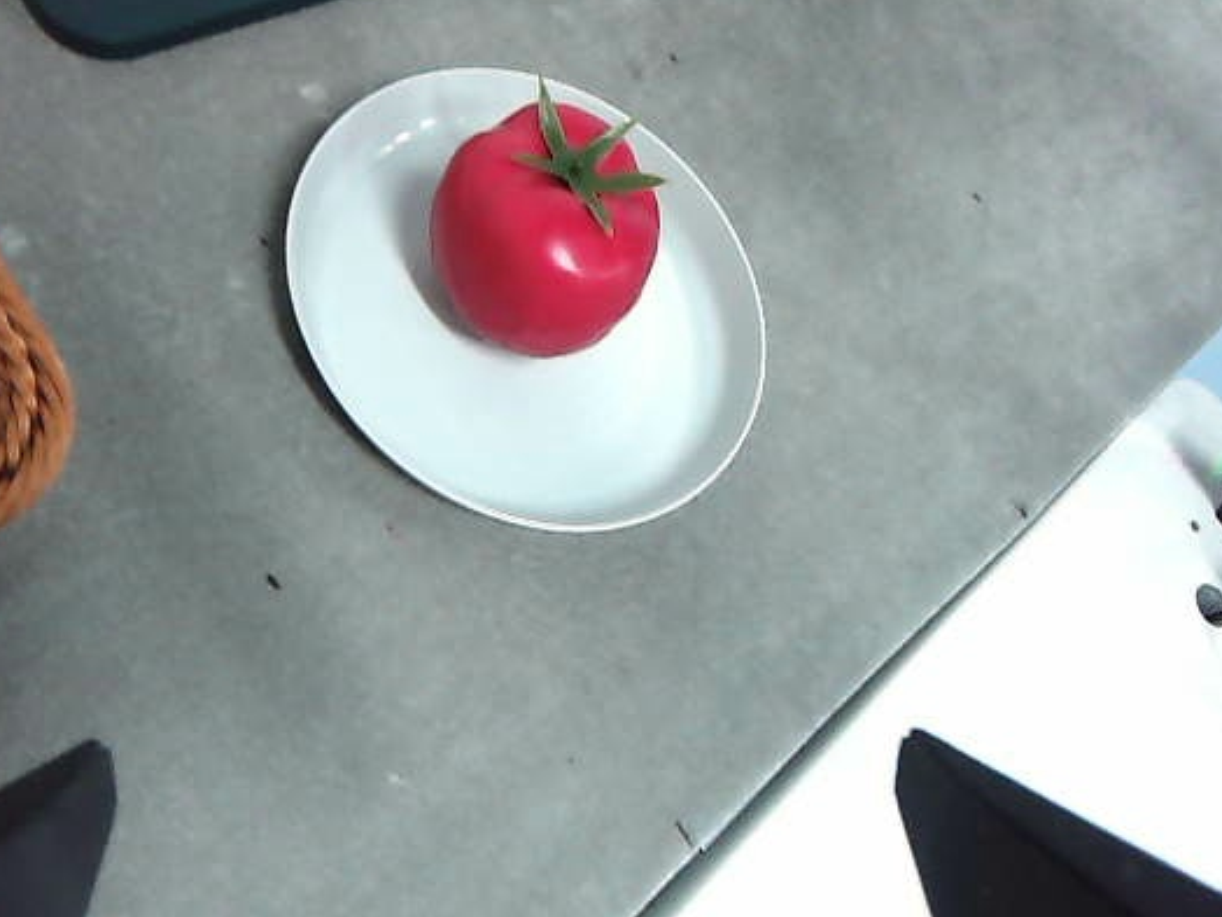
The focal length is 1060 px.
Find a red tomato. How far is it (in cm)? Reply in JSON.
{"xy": [542, 276], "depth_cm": 33.4}
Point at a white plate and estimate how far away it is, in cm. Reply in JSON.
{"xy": [593, 439], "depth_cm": 39.2}
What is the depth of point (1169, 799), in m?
0.43
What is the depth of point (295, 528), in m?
0.34
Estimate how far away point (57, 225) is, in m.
0.35
